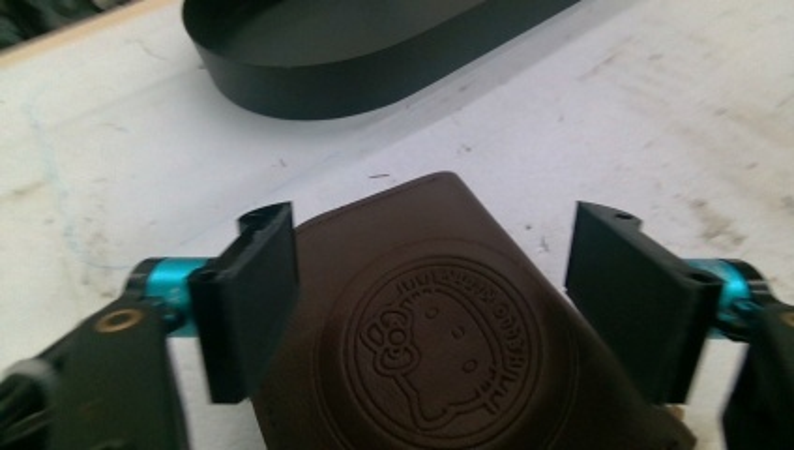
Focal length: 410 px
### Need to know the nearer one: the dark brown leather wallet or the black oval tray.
The dark brown leather wallet is closest.

